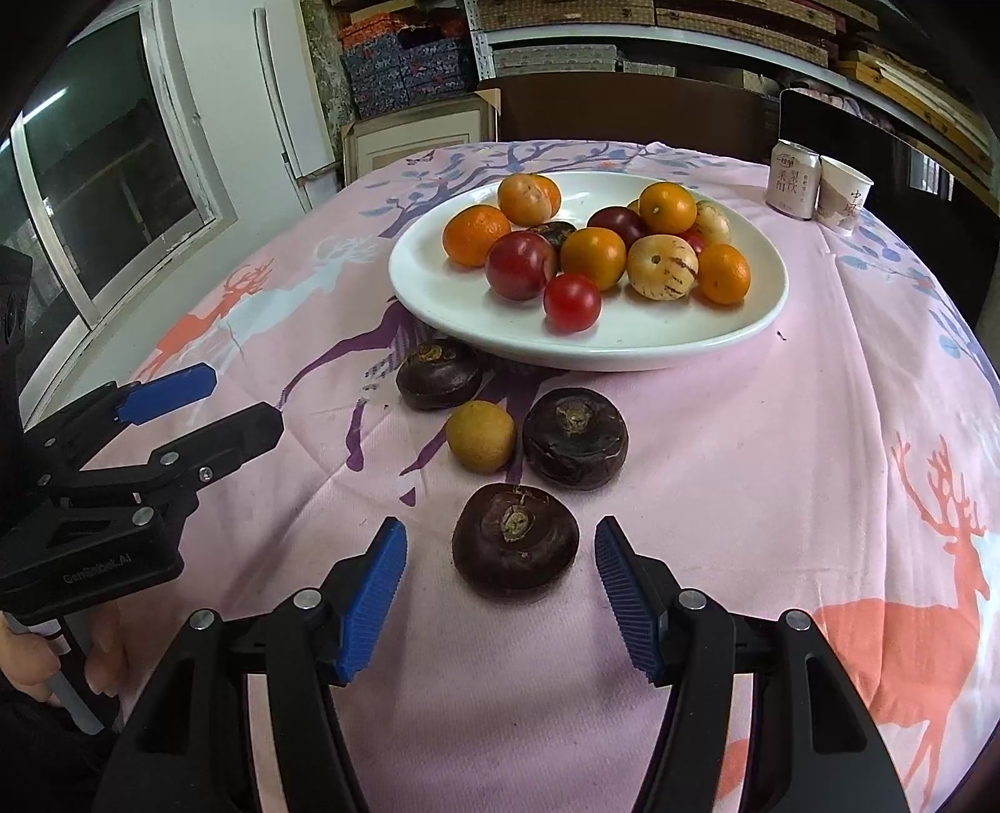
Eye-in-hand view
**Question:** So how far away from us is the red tomato at (570, 300) in this picture?
**Answer:** It's 17.7 centimeters away.

**Question:** Is the dark purple fruit at (574, 433)'s width under 6.8 centimeters? (yes/no)
**Answer:** Yes.

**Question:** How wide is the small tan round fruit at (480, 433) where the fingers would close on it?
**Answer:** Just about 2.6 centimeters.

